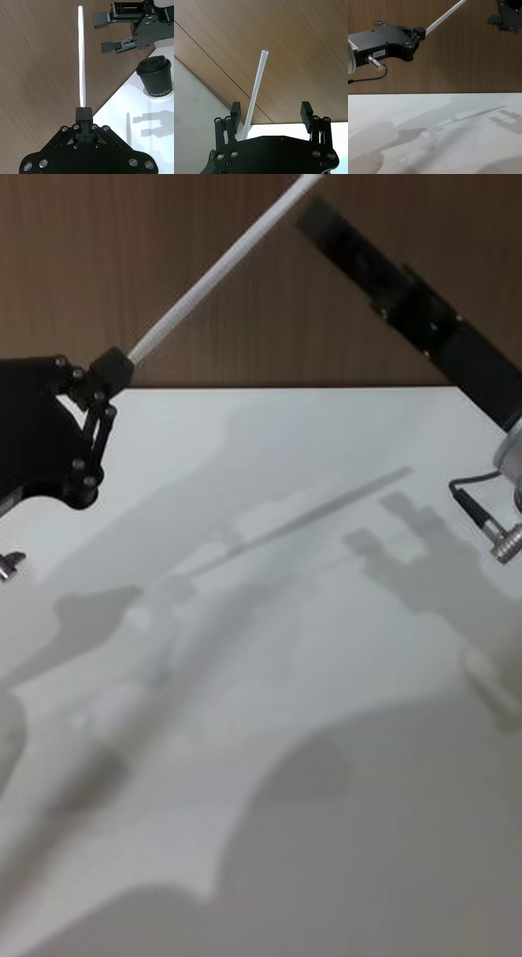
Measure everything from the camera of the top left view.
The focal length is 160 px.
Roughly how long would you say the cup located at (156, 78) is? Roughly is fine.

Around 0.11 m, longest side.

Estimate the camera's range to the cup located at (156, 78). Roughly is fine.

About 0.41 m from the camera.

